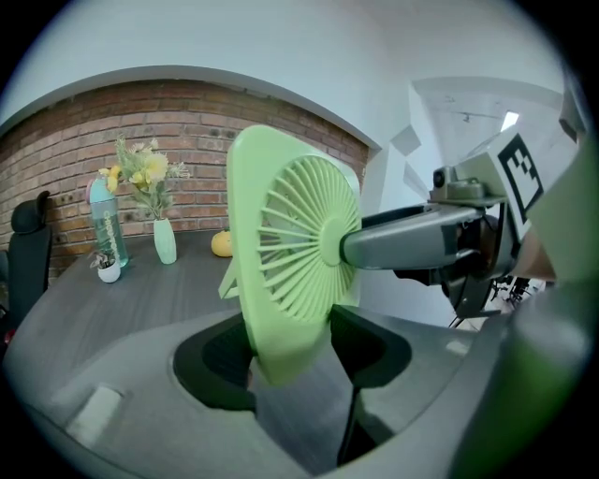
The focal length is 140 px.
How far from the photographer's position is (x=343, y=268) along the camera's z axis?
90mm

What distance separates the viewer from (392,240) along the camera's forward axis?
2.87 inches

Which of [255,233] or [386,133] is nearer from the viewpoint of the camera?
[255,233]

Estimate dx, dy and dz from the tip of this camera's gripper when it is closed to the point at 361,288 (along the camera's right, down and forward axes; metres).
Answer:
(0.162, 0.084, 0.232)

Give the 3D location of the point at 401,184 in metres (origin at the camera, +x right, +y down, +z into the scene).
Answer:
(1.026, -0.511, 1.154)

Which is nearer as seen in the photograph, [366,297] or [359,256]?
[359,256]

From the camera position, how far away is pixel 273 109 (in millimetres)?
566

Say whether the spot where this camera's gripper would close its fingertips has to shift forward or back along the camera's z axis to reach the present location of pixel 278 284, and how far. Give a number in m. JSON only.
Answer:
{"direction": "back", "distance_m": 0.040}

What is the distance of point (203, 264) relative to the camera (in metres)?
0.354

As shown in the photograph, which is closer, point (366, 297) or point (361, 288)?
point (366, 297)

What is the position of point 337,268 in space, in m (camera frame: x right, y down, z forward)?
(0.029, 0.022, 0.098)

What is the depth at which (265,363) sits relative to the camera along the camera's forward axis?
6.3cm

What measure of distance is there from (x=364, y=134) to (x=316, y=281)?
109.1 cm

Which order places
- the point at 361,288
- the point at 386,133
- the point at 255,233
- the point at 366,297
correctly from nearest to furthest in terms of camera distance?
the point at 255,233
the point at 366,297
the point at 361,288
the point at 386,133

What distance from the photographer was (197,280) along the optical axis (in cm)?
28.8

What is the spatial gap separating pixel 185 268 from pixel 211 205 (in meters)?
0.364

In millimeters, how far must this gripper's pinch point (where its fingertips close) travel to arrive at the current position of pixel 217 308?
214

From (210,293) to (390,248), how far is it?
323mm

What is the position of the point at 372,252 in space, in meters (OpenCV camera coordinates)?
(0.046, 0.010, 0.081)

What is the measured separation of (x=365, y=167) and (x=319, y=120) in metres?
0.594

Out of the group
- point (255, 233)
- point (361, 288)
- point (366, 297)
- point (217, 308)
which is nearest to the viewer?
point (255, 233)

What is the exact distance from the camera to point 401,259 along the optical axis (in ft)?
0.236

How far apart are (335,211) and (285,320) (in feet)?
0.246

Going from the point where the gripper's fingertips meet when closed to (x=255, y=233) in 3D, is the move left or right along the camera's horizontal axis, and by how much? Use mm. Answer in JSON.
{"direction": "left", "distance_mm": 27}

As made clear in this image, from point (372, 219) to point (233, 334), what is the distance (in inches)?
6.56

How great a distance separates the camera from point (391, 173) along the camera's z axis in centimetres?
99.7

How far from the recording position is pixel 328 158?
0.090 meters
